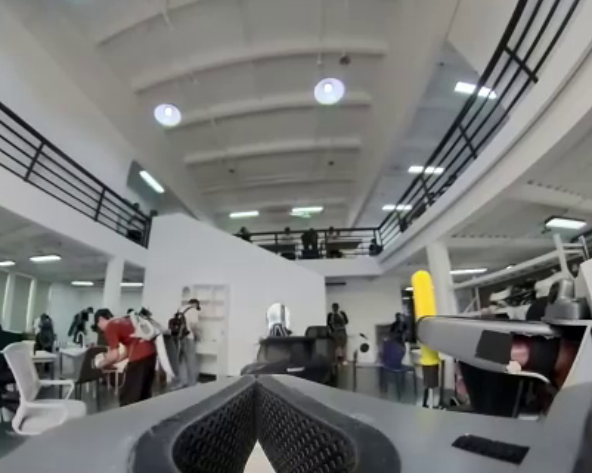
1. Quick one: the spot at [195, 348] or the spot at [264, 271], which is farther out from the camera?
spot at [264, 271]
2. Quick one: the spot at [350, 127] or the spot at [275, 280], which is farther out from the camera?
spot at [350, 127]
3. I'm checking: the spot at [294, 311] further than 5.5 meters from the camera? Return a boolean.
false
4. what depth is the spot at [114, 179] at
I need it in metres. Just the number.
3.67
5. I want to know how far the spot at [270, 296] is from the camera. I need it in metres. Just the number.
4.00
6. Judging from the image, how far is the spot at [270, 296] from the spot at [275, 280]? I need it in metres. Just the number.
0.32
